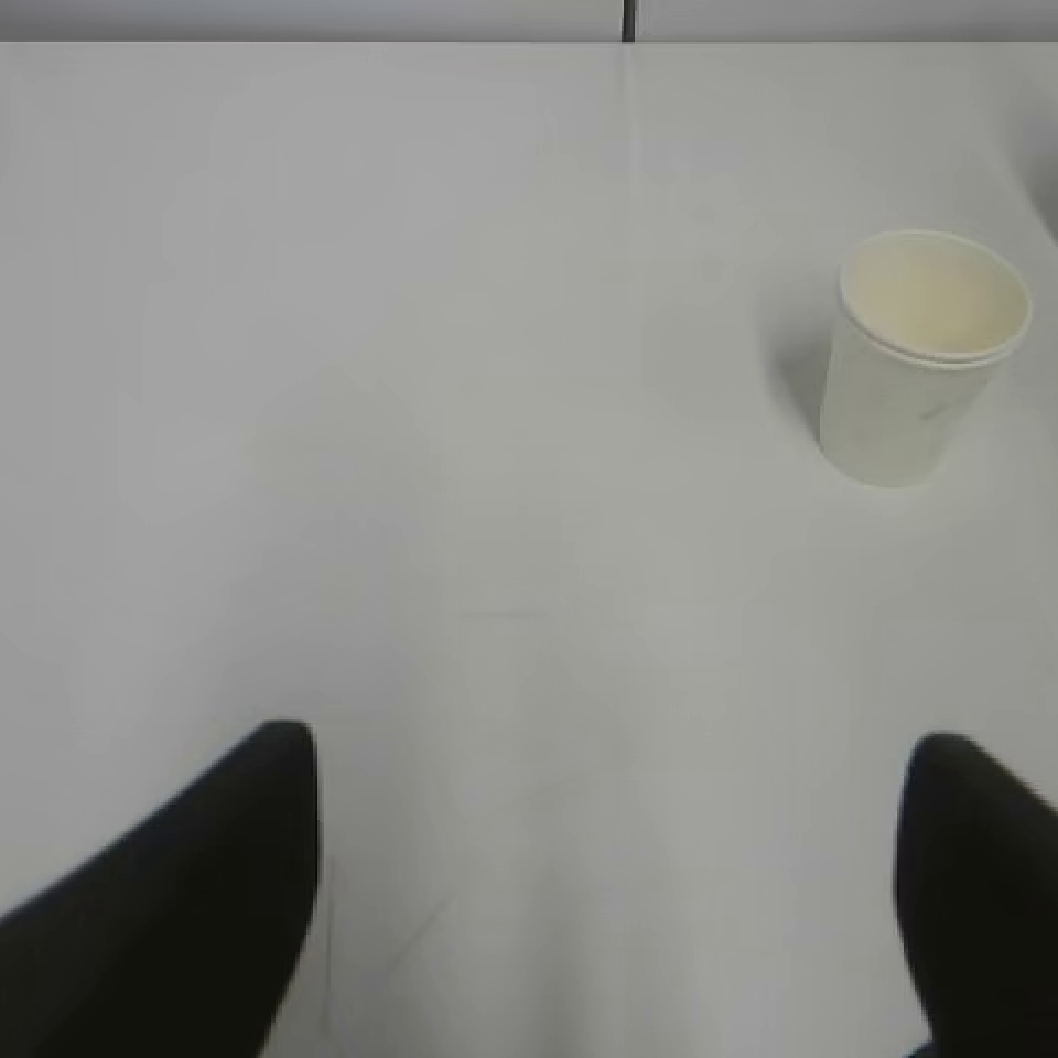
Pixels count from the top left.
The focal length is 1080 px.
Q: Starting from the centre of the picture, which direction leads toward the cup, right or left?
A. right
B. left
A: A
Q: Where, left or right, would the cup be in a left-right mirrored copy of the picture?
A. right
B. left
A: B
